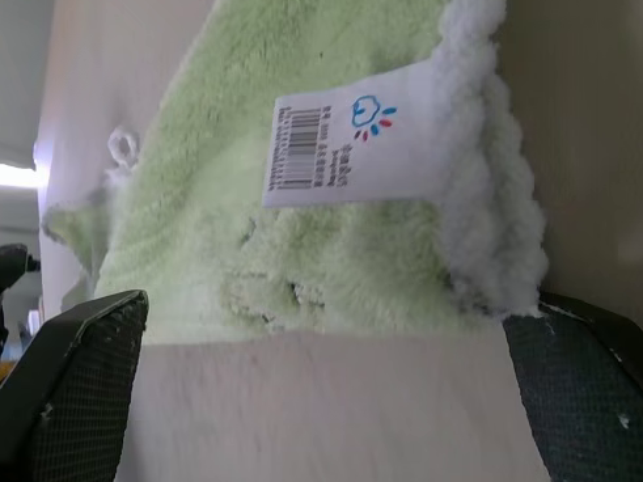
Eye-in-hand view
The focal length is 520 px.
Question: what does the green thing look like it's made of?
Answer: soft, fluffy fabric

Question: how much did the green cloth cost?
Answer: can't tell the price of the cloth from this photo.

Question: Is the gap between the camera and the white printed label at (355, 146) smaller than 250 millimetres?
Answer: yes

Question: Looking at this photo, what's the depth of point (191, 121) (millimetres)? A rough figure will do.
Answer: 170

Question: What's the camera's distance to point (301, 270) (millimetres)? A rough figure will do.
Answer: 115

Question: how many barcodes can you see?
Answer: just one

